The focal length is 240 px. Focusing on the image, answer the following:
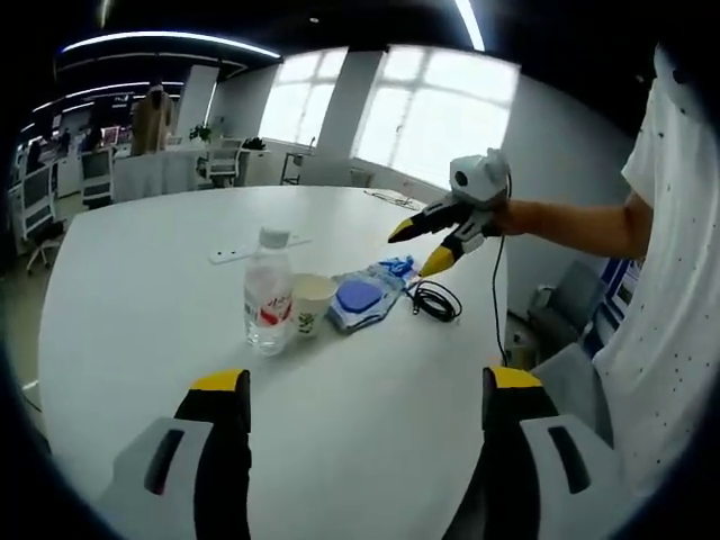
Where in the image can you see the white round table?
(146, 280)

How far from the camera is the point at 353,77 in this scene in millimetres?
2496

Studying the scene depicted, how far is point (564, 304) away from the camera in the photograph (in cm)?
154.3

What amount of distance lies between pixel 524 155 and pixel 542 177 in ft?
0.92

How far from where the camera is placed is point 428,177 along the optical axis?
248.9cm

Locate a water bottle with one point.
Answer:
(268,290)

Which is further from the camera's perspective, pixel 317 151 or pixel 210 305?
pixel 317 151

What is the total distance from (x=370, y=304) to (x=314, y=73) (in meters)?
4.16

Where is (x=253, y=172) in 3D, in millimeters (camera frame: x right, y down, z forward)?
(-1652, -1390, 2986)

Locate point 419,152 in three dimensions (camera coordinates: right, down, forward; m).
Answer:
(0.603, -1.328, 2.455)

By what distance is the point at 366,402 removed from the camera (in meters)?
0.27

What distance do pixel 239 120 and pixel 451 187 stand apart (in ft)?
18.95

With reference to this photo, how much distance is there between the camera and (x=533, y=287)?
6.651ft

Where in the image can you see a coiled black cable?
(437, 302)

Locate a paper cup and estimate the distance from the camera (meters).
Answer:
(311,303), 0.305 meters

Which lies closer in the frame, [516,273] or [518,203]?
[518,203]

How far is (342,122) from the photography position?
2794 mm

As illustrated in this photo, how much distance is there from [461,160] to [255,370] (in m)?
0.39

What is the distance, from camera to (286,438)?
0.20 m

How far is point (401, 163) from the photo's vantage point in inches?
102.92

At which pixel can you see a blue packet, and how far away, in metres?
(365, 297), 0.466 metres
